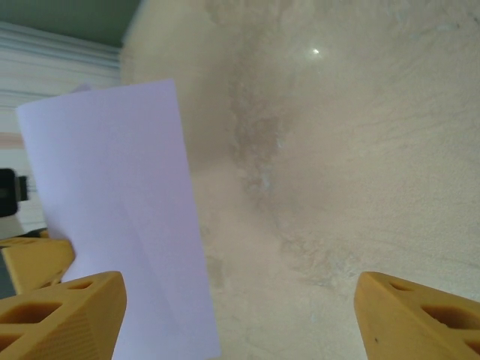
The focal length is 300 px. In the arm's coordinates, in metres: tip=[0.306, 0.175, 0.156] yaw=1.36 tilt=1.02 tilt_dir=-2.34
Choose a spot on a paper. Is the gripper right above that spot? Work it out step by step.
Paper: pixel (106, 149)
Spot straight below the gripper: (436, 234)
Gap right in the image ≈ -0.139 m
Gap up in the image ≈ 0.054 m
Image right, in the arm's axes = (cos(yaw), sin(yaw)) = (cos(1.36), sin(1.36)) = (0.209, 0.978)
Image up, in the arm's axes = (-sin(yaw), cos(yaw)) = (-0.978, 0.209)
Move = gap right * image right + gap up * image up = -0.139 * (0.209, 0.978) + 0.054 * (-0.978, 0.209) = (-0.082, -0.125) m
Goal = tip + move = (0.306, 0.175) + (-0.082, -0.125) = (0.224, 0.050) m
Distance to move = sqrt((-0.082)^2 + (-0.125)^2) = 0.149 m
Lined up (within 0.02 m)? 0.149 >= 0.02, so no
